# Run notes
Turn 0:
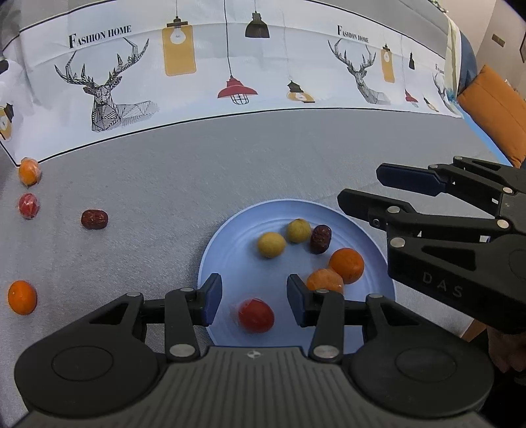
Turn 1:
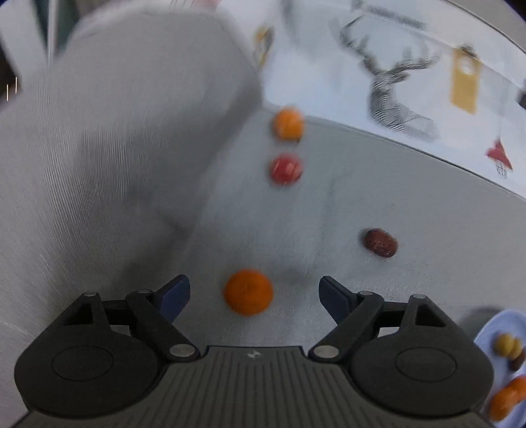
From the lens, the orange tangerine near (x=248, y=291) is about one hundred eighty-three millimetres away.
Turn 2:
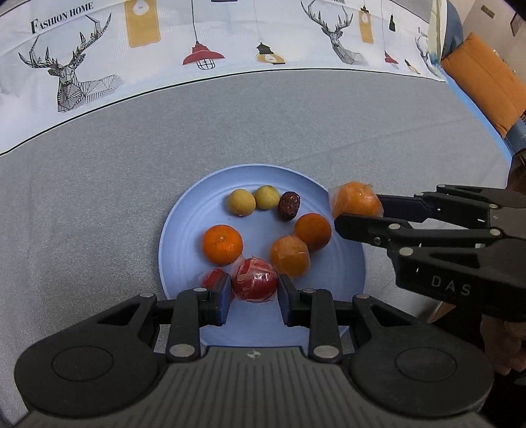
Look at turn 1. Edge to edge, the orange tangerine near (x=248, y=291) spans thirty-nine millimetres.
